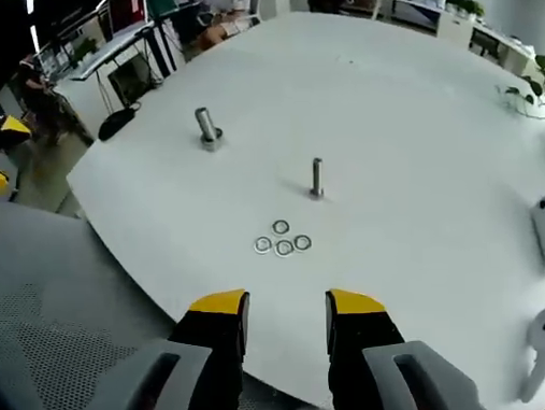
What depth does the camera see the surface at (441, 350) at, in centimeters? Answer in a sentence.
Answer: The surface at (441, 350) lies at roughly 14.5 centimeters from the camera.
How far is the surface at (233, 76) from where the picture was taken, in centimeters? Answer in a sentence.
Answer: From the lens, the surface at (233, 76) is about 46.0 centimeters away.
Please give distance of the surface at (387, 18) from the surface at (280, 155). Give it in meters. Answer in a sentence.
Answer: The actual distance between the surface at (387, 18) and the surface at (280, 155) is close to 5.245 meters.
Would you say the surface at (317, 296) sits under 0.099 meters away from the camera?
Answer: No.
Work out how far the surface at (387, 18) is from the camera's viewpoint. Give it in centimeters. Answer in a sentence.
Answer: In camera coordinates, the surface at (387, 18) has a depth of 307.2 centimeters.
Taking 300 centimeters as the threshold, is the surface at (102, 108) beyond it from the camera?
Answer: No.
